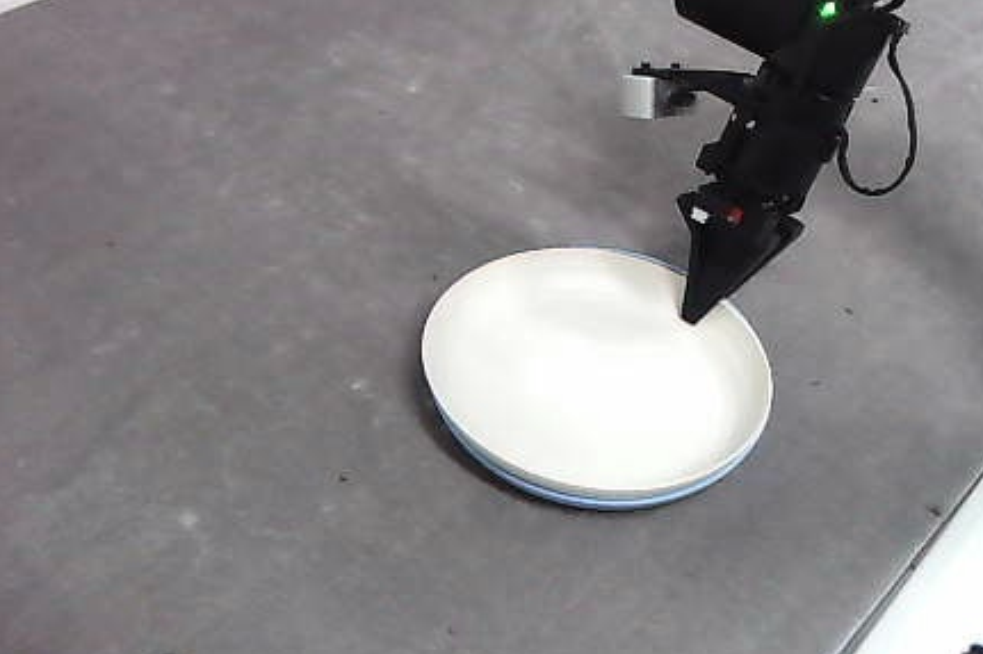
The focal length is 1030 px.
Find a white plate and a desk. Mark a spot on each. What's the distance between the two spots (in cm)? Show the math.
White plate: at (585, 374), depth ≈ 61.3 cm
Desk: at (103, 342), depth ≈ 60.4 cm
Offset across the image ≈ 28.0 cm
Depth offset = 61.3 - 60.4 = 0.9 cm
Straight-line distance = √(offset across the image² + depth offset²) = √(28.0² + 0.9²) = 28.0 cm
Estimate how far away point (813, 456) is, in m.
0.60
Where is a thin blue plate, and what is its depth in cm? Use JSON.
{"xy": [585, 504], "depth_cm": 55.7}
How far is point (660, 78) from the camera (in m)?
0.62
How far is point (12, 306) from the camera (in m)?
0.62
